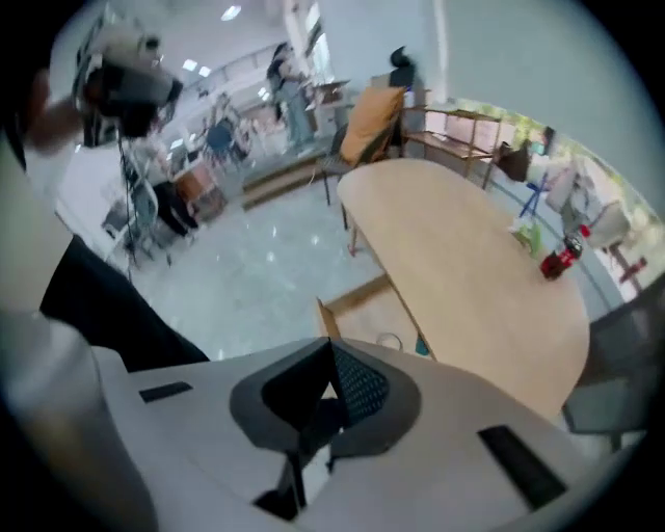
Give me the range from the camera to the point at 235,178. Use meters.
2.082 m

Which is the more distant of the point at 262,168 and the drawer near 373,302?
the point at 262,168

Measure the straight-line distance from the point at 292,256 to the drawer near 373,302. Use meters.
0.776 m

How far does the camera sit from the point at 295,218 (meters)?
1.326 m

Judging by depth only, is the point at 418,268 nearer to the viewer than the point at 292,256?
yes

